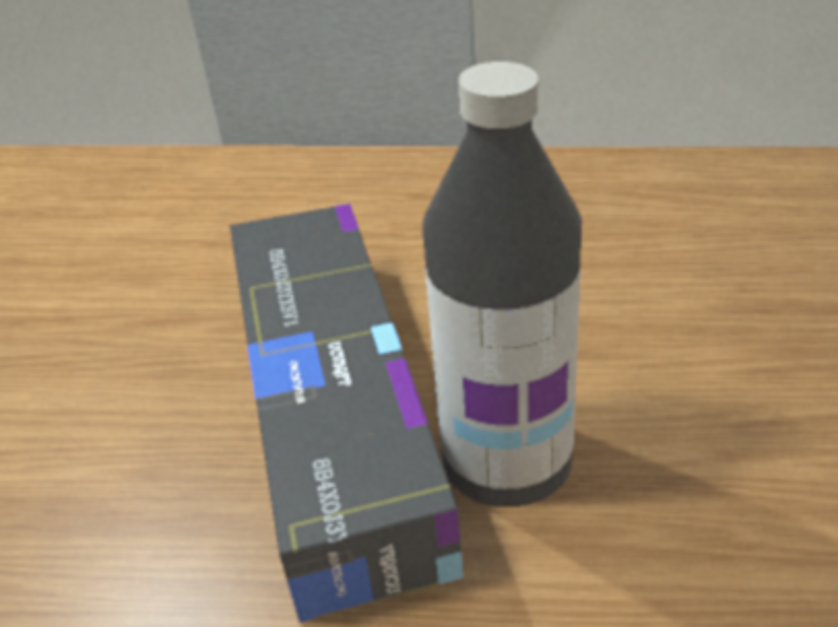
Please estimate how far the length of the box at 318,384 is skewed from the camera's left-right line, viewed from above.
~77°
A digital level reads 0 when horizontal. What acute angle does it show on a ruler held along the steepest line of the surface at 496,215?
~63°
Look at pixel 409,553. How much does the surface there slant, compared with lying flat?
~90°
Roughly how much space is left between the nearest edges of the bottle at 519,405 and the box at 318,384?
~0.009 m
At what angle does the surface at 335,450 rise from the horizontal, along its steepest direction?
~0°
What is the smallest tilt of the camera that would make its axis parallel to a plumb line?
~51°
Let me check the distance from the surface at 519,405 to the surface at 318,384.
~0.107 m
